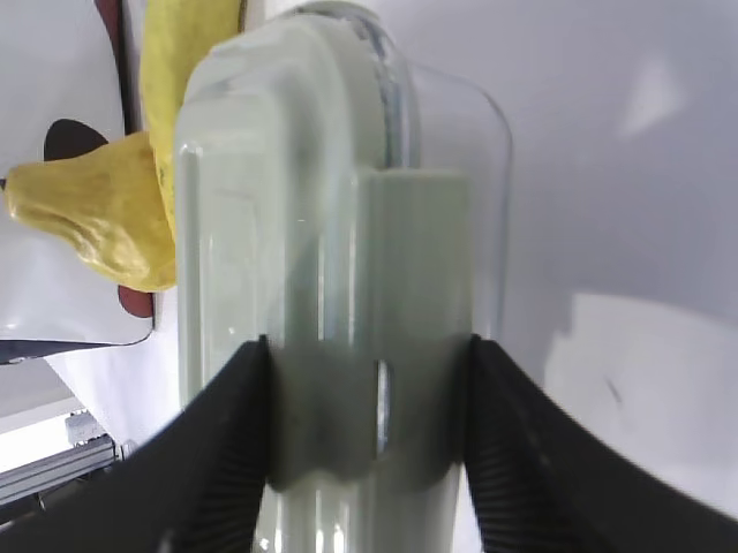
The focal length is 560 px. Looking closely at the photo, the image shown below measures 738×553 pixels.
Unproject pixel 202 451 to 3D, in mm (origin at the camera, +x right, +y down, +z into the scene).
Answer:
(-23, 26, 76)

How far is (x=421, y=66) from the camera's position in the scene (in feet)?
0.531

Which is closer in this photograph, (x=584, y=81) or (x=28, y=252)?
(x=584, y=81)

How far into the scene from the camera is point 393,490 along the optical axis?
94 millimetres

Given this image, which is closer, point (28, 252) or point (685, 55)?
point (685, 55)

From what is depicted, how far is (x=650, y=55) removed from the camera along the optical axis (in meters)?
0.115

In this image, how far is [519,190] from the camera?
145mm

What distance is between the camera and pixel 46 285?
333 mm

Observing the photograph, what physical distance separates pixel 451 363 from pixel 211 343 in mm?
64

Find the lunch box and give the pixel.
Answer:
(334, 232)

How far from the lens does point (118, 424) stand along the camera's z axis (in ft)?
1.673

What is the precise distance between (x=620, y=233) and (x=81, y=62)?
1.023 ft

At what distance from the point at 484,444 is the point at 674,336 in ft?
0.175

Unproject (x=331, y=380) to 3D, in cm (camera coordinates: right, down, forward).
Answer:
(-0.7, 2.1, 9.3)

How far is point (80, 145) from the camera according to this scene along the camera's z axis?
320mm

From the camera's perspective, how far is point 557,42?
0.427 ft

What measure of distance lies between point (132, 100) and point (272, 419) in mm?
296

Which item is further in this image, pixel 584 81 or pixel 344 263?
pixel 584 81
